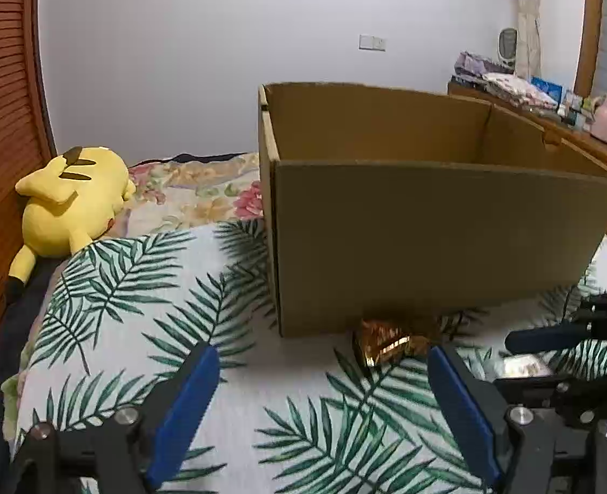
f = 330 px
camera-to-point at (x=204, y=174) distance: 108.8 centimetres.
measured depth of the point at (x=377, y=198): 15.9 centimetres.
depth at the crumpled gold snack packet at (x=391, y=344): 19.8 centimetres.
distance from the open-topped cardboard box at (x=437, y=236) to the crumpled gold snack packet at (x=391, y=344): 7.3 centimetres.
